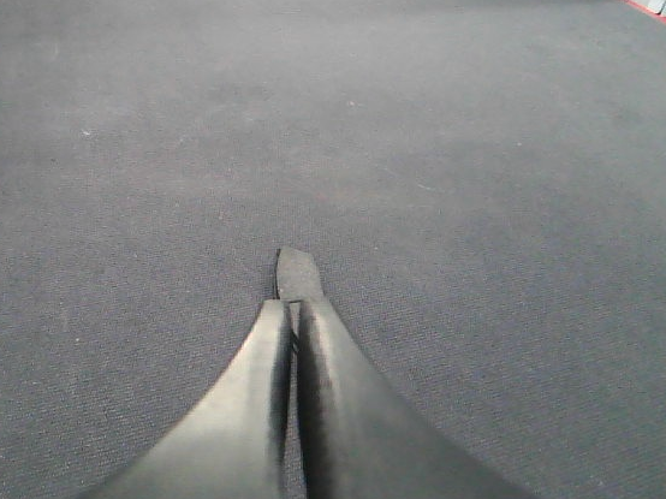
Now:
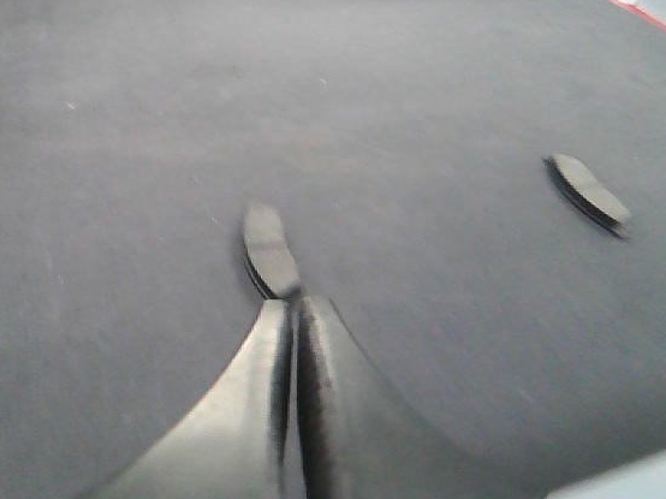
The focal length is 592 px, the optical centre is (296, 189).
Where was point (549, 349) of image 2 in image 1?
[619, 420]
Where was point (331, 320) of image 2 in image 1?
on the gripper
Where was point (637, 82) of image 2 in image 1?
out of view
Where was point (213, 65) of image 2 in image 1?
[235, 86]
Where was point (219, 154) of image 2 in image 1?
[245, 187]
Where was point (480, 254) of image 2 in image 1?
[534, 305]
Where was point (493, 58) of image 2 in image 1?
[529, 77]
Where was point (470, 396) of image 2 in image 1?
[536, 480]
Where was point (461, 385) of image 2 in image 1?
[524, 467]
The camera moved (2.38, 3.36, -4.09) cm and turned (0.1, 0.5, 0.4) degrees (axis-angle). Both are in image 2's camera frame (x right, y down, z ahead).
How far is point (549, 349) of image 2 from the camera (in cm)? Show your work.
Match in image 1: (619, 420)
Lens distortion: small
Without the rotation = (619, 420) rotated by (-0.1, -0.5, -0.4) degrees = (614, 418)
Parallax in y = 418 − 349 = 69 px
Pixels from centre = 418 − 189 = 229 px
Depth = (focal length × move down − pixels from centre × move ahead) ÷ parallax = (592 × 3.36 − 229 × (-4.09)) ÷ 69 = (1989.12 − (-936.61)) ÷ 69 = 2925.73 ÷ 69 = 42.4 cm
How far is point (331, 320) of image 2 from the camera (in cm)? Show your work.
Match in image 1: it moves with the camera, so can't triangulate
Estimated depth ≈ 10.4 cm
